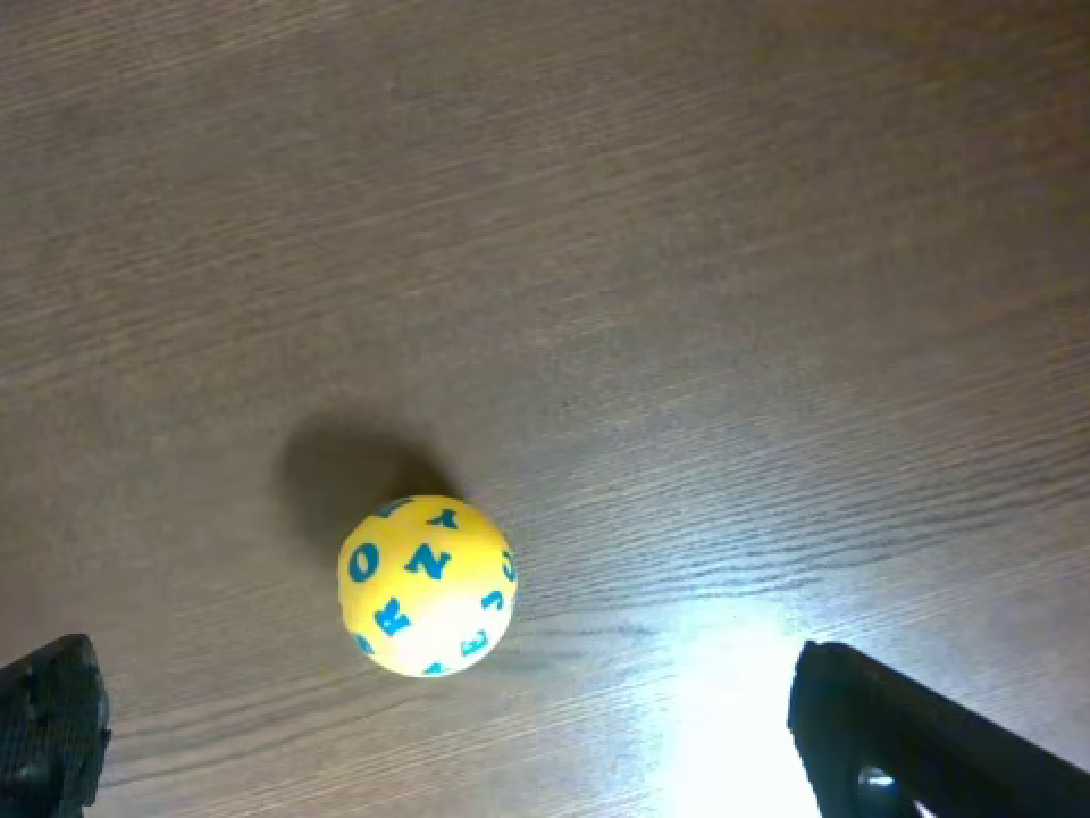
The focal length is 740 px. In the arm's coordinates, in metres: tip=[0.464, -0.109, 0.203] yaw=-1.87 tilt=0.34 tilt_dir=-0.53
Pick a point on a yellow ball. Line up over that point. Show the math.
Yellow ball: pixel (425, 560)
Going straight down, the gripper lands at: (417, 441)
Error right in the image: about 0.001 m
Error up in the image: about -0.032 m
Image right, in the arm's axes = (cos(yaw), sin(yaw)) = (cos(-1.87), sin(-1.87)) = (-0.295, -0.956)
Image up, in the arm's axes = (-sin(yaw), cos(yaw)) = (0.956, -0.295)
Move = error right * image right + error up * image up = 0.001 * (-0.295, -0.956) + (-0.032) * (0.956, -0.295) = (-0.031, 0.008) m
Goal = tip + move = (0.464, -0.109) + (-0.031, 0.008) = (0.433, -0.101) m
Length of the move = sqrt((-0.031)^2 + 0.008^2) = 0.032 m
Lined up before the move (within 0.02 m)? 0.032 >= 0.02, so no
